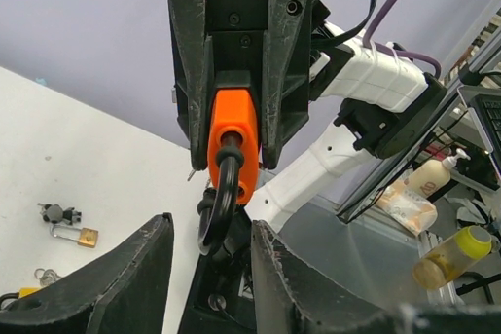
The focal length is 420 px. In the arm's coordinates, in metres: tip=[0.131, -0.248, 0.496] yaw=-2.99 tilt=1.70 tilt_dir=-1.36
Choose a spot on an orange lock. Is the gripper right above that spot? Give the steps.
Orange lock: at (233, 109)
Where the gripper would land: (209, 225)
Error right in the picture ~ -0.001 m
Error up in the picture ~ 0.040 m
Picture right, in the arm's axes = (cos(yaw), sin(yaw)) = (cos(-2.99), sin(-2.99)) = (-0.989, -0.151)
Picture up, in the arm's axes = (-sin(yaw), cos(yaw)) = (0.151, -0.989)
Move = error right * picture right + error up * picture up = -0.001 * (-0.989, -0.151) + 0.040 * (0.151, -0.989) = (0.007, -0.039) m
Target = tip + move = (0.131, -0.248) + (0.007, -0.039) = (0.138, -0.287) m
Length of the move = sqrt(0.007**2 + (-0.039)**2) = 0.040 m
Lined up (within 0.02 m)? 0.040 >= 0.02, so no
